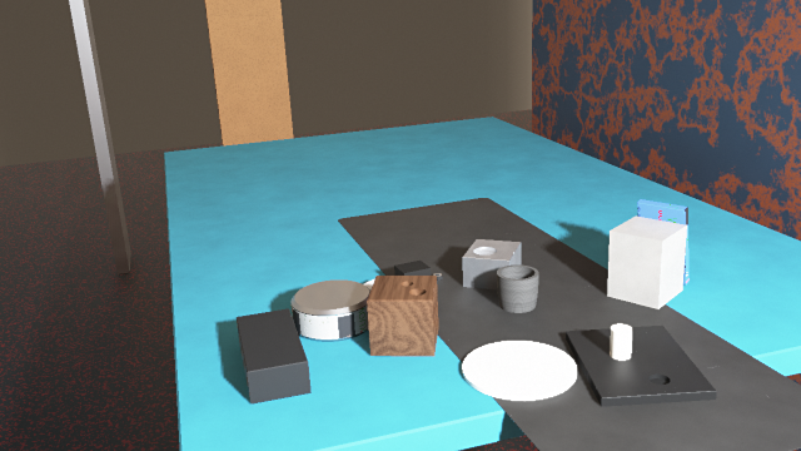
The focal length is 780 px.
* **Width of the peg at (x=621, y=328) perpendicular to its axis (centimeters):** 2 centimetres
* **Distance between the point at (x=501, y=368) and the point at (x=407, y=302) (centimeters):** 10 centimetres
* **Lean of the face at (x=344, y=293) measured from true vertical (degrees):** 90 degrees
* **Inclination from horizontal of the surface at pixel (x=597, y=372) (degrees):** 1 degree
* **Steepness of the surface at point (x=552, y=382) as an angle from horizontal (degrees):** 0 degrees
